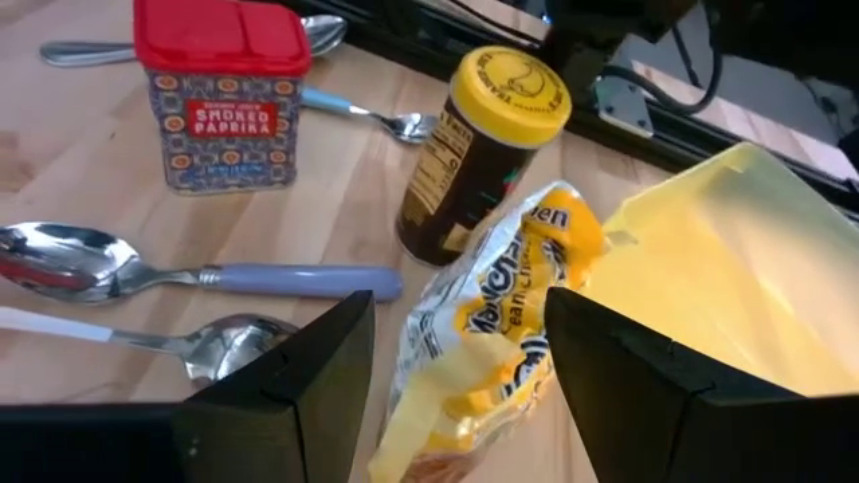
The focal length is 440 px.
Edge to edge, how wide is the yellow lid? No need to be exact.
5 cm.
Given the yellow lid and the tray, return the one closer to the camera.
The yellow lid.
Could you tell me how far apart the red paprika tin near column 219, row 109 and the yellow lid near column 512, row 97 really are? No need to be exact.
12 cm.
